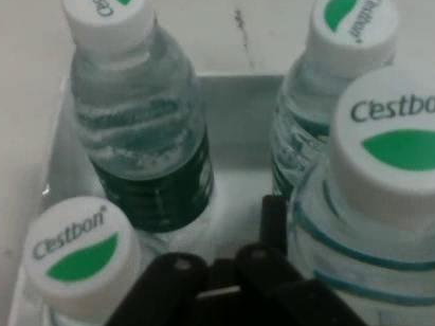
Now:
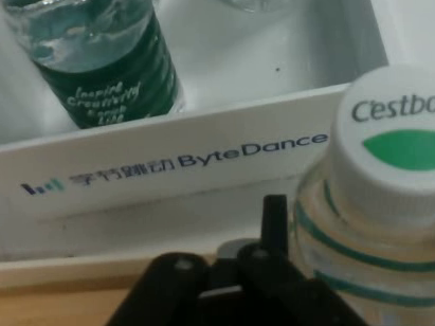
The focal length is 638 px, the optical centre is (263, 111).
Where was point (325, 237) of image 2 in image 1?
moved
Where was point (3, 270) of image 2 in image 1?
out of view
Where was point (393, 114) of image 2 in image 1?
moved
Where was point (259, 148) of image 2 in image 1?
out of view
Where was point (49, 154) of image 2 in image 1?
out of view
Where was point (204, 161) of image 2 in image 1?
out of view
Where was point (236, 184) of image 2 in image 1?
out of view
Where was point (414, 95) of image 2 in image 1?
moved
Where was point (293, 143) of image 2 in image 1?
out of view
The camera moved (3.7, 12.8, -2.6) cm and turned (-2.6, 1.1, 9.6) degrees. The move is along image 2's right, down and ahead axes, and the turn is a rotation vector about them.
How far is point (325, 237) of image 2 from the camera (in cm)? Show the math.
Same point in image 1: it moved, so can't triangulate
Estimated depth: about 15.1 cm
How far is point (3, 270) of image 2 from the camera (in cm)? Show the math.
Same point in image 1: out of view, so can't triangulate
Estimated depth: about 32.1 cm
